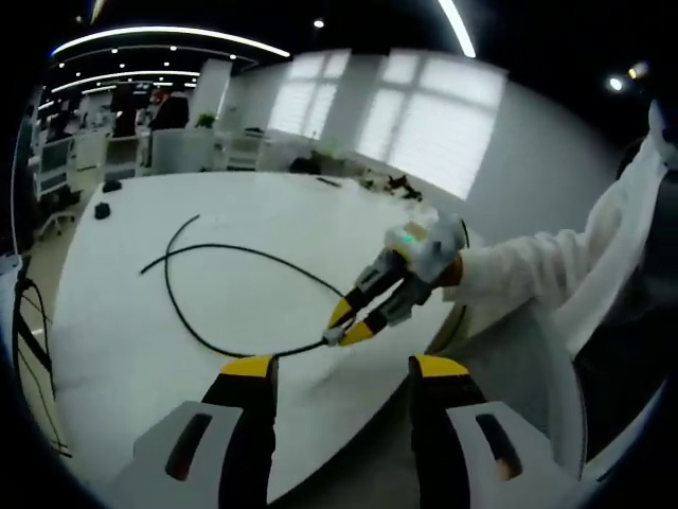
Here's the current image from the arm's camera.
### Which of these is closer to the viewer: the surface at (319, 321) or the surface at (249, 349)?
The surface at (249, 349).

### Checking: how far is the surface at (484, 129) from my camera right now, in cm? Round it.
Approx. 178 cm.

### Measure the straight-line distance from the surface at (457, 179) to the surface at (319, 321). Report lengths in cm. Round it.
Approx. 239 cm.

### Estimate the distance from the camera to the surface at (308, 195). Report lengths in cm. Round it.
Approx. 105 cm.

